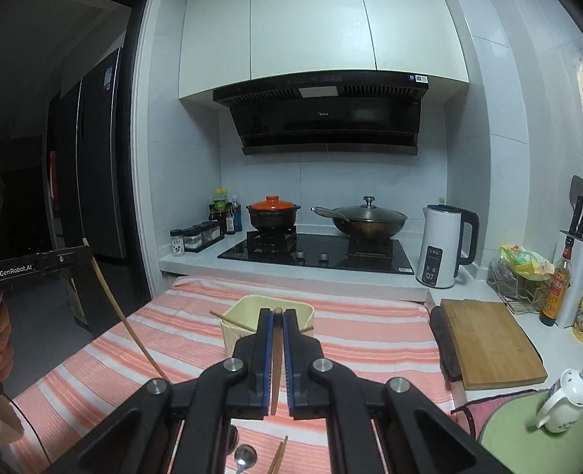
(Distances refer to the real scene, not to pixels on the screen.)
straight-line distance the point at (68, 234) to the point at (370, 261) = 1744 mm
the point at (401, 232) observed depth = 1214 mm
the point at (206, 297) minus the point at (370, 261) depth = -140 mm
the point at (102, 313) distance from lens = 1159 mm
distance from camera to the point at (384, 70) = 721 mm
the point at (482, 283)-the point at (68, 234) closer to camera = the point at (482, 283)
